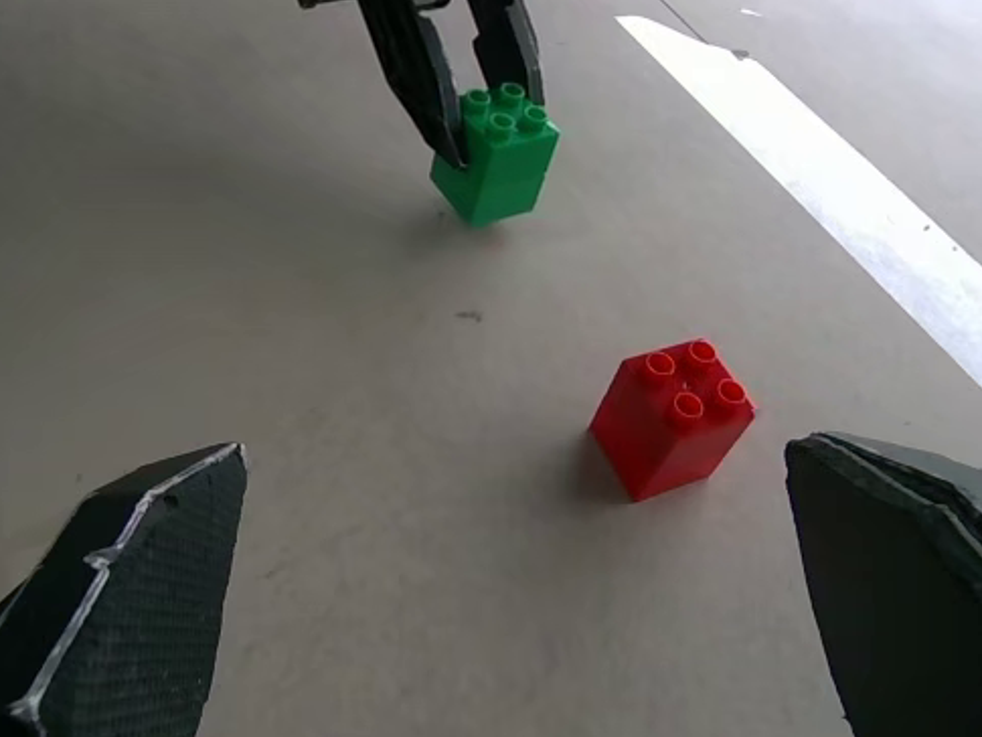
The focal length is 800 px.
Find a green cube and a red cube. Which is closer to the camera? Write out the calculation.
Green cube: at (511, 134), depth ≈ 27.6 cm
Red cube: at (673, 416), depth ≈ 22.0 cm
Comparison: 22.0 < 27.6
Closer to the camera: red cube
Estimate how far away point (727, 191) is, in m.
0.35
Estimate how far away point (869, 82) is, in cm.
42.2
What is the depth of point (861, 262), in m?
0.33
